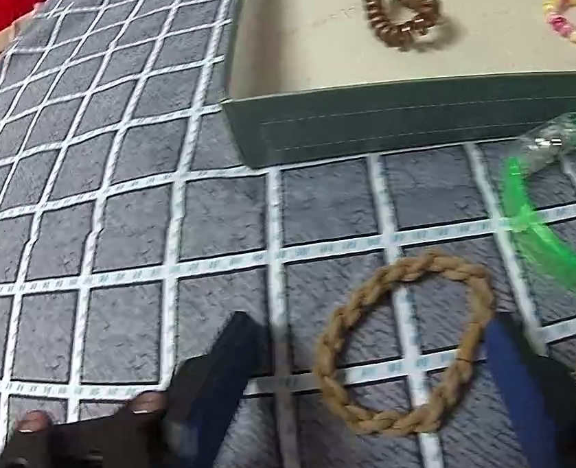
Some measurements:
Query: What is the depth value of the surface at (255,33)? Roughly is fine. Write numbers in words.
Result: twenty centimetres
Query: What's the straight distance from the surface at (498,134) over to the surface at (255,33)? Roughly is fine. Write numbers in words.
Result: thirteen centimetres
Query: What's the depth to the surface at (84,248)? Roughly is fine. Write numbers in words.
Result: sixteen centimetres
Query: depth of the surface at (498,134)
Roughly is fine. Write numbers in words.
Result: fifteen centimetres
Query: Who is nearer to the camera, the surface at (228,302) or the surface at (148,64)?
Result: the surface at (228,302)
